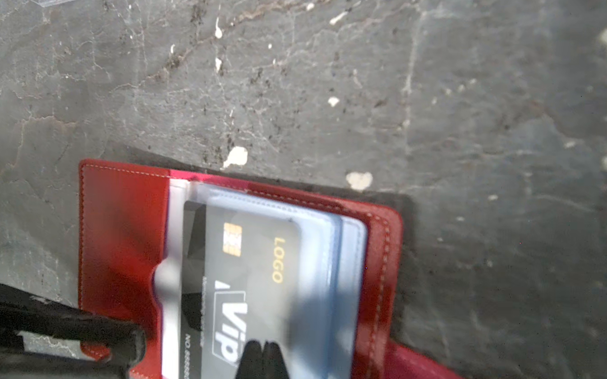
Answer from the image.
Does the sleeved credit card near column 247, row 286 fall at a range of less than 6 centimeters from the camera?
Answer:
No.
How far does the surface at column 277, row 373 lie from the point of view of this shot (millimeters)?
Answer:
Approximately 77 millimeters.
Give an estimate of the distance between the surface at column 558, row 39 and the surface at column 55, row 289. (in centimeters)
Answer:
28.5 centimeters
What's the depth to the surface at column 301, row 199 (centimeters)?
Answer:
Approximately 10.9 centimeters.
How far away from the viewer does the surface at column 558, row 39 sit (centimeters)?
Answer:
It's 8.3 centimeters away.
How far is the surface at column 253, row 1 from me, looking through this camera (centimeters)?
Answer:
11.7 centimeters from the camera.
